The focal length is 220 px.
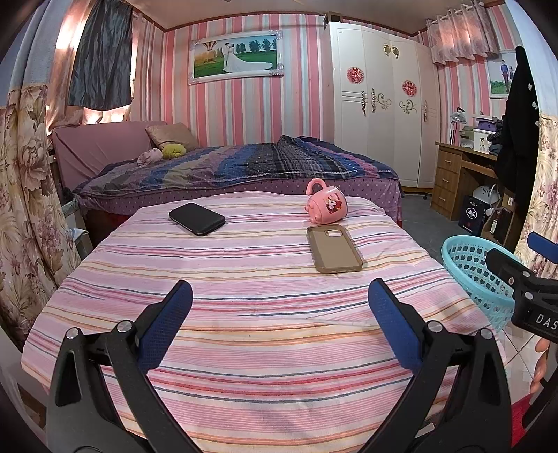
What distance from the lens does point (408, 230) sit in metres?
1.48

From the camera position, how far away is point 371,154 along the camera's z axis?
2.27 m

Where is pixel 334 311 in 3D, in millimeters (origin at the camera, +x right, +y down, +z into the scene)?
(68, 110, 243)

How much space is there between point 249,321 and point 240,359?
52mm

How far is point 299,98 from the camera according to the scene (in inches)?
100.99

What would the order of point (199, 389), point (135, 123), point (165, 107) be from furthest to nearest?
1. point (165, 107)
2. point (135, 123)
3. point (199, 389)

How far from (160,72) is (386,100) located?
10.289 feet

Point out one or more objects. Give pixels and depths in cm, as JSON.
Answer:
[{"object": "tan phone case", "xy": [333, 249], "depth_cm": 36.7}, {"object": "pink mug", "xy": [326, 206], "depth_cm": 44.0}, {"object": "black phone", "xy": [197, 219], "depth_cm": 47.5}]

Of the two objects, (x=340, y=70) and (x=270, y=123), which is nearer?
(x=340, y=70)

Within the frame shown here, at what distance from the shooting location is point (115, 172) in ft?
4.08

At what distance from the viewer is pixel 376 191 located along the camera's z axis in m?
1.02

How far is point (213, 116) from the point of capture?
2.64m

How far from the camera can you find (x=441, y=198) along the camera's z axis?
176.8 centimetres

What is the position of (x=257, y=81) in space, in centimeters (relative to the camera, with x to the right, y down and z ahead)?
(-29.2, -189.4, 245.5)

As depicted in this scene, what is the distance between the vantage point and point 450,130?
5.981ft

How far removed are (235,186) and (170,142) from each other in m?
1.78

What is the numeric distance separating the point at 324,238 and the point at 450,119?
9.214 ft

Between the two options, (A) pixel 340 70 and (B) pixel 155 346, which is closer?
(B) pixel 155 346
